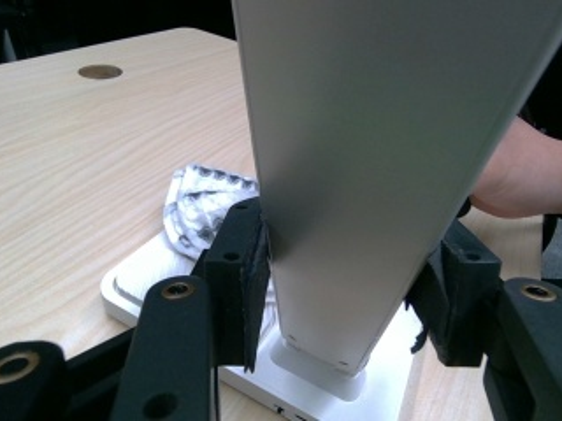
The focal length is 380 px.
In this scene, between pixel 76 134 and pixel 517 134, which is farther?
pixel 76 134

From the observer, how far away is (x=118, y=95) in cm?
43.5

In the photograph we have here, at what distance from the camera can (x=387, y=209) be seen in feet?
0.229

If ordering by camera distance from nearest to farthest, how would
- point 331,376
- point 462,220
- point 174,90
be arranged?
1. point 331,376
2. point 462,220
3. point 174,90

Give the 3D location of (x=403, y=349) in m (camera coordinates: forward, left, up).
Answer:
(0.205, -0.067, -0.077)

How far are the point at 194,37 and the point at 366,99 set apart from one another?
26.02 inches

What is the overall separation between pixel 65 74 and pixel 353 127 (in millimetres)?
502

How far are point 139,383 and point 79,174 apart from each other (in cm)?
30.2

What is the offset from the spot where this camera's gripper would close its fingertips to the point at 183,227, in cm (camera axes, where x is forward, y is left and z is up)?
(13.7, 7.9, -0.4)

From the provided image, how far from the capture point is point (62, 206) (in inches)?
11.10

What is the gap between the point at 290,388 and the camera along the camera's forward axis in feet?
0.586

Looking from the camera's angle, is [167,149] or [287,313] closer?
[287,313]

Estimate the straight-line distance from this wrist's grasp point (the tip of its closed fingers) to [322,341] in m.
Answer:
0.067

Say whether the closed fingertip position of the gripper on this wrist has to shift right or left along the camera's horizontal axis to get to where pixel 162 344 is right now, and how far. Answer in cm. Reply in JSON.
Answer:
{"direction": "left", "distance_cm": 3.5}

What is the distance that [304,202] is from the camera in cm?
7.9

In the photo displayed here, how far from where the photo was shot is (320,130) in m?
0.064

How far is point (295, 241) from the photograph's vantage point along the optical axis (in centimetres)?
9.2

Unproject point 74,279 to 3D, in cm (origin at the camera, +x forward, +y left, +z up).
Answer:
(23.3, 12.3, -4.1)

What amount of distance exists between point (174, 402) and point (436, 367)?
7.86 inches

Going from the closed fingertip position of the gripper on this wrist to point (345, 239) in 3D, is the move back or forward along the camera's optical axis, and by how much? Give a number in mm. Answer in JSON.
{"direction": "back", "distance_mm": 29}

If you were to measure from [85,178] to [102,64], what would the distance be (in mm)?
262

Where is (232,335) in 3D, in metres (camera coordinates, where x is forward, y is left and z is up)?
(0.082, 0.010, -0.027)

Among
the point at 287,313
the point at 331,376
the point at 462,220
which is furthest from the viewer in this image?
the point at 462,220

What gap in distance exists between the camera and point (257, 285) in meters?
0.087

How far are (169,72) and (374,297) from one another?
19.32 inches

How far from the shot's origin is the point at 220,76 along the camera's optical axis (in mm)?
519
